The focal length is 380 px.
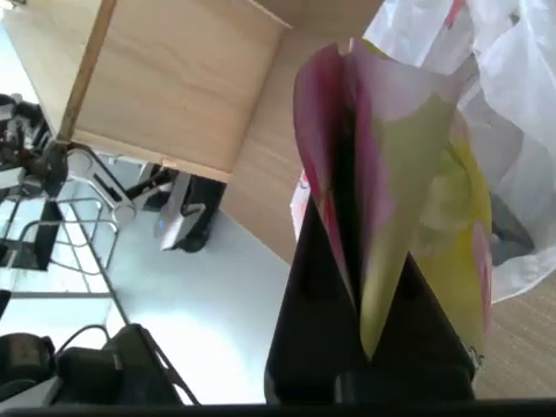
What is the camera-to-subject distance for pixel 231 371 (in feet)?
5.653

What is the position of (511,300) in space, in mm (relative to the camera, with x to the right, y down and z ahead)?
(203, 80, 311)

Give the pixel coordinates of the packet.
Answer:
(402, 198)

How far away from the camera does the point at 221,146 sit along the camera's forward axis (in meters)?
0.663

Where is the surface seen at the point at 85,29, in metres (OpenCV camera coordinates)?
(-0.256, -0.240, 0.520)

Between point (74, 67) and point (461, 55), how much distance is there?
48.6cm

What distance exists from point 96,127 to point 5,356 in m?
0.306

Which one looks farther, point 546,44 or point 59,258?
point 59,258

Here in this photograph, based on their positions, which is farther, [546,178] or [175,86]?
[175,86]

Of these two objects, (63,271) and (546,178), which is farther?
(63,271)

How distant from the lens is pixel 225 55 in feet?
1.936

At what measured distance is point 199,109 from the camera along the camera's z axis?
61.3 centimetres

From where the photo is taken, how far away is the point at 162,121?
0.592m

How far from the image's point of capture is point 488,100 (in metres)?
0.333

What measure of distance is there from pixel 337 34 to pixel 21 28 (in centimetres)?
100.3

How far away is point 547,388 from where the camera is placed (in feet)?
0.929

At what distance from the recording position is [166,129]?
601mm

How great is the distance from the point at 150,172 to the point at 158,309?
82.2 centimetres
